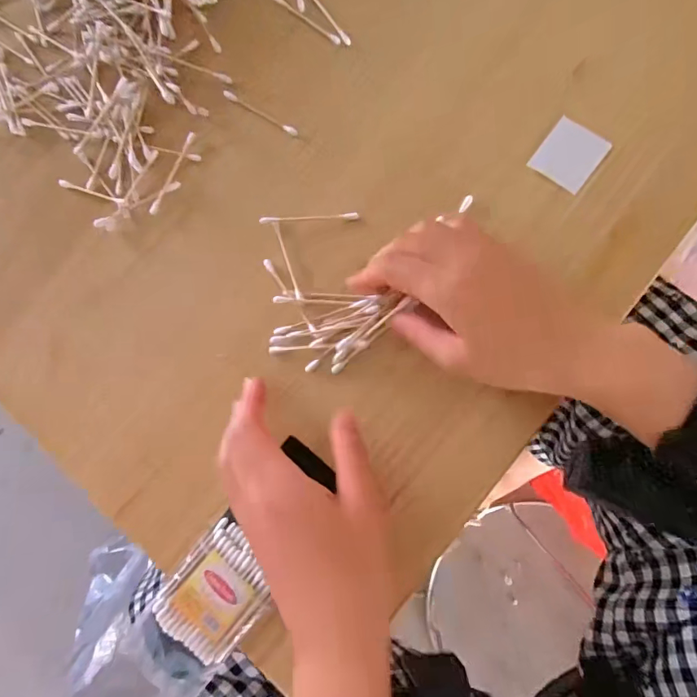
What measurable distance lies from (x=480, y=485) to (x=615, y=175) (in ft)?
0.749

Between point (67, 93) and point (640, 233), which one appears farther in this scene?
point (67, 93)

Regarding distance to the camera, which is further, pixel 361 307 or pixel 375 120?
pixel 375 120

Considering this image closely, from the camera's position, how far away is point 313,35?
355mm

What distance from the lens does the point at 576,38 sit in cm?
33.4

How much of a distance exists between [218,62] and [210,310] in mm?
194

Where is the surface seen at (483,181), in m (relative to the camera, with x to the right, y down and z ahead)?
(0.094, -0.116, 0.323)

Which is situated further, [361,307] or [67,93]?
[67,93]

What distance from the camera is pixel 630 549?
0.341m

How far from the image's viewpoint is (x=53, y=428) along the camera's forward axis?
36.5 centimetres

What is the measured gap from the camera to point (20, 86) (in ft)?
1.252

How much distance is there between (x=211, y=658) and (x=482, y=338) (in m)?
0.269

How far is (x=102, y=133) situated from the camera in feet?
1.189

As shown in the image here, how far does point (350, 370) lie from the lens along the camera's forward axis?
31.7cm

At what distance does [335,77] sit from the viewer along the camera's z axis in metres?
0.352

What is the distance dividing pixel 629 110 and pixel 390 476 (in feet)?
0.999

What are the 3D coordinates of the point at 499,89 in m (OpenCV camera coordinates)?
(0.108, -0.185, 0.331)

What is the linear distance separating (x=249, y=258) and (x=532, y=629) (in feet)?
2.491

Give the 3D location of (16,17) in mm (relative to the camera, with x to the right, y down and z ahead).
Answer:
(-281, -280, 390)

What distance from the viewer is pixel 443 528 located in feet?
0.999

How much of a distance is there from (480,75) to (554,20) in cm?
6.7
